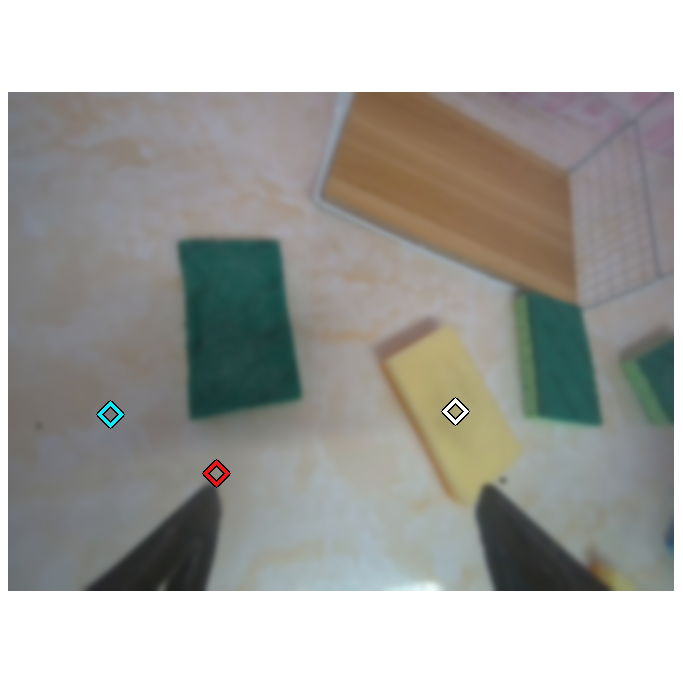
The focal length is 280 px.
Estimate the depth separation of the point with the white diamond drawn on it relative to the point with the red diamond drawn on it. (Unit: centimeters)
3.4
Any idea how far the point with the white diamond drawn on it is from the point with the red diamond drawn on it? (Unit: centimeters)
17.5
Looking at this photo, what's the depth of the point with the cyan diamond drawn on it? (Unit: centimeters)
17.6
